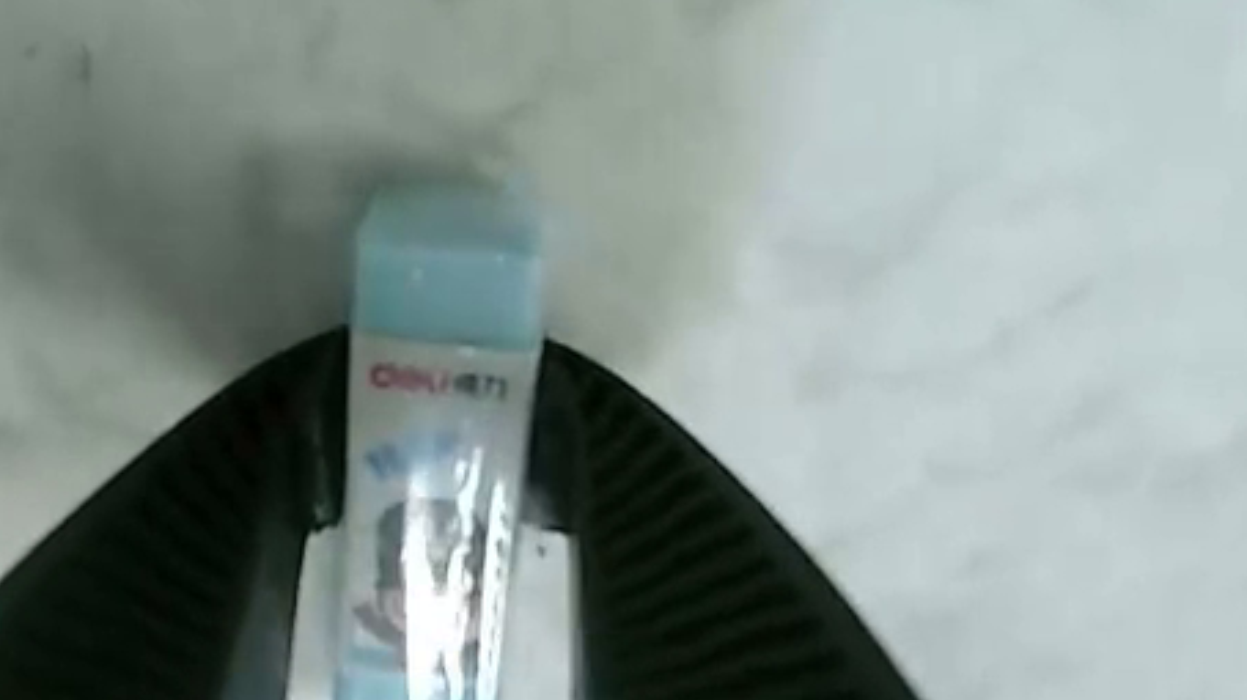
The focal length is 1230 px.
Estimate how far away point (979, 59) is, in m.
0.127
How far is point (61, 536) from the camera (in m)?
0.101
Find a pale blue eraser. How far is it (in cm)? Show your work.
Position in the image: (440, 490)
Opposite edges: (344, 498), (519, 506)
Apparent size = √((519 - 344)² + (506 - 498)²) = 175 px
Physical size ≈ 1.7 cm
Distance = focal length · physical size / apparent size = 1230 · 1.7 / 175 = 11.9 cm
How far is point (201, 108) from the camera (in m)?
0.119
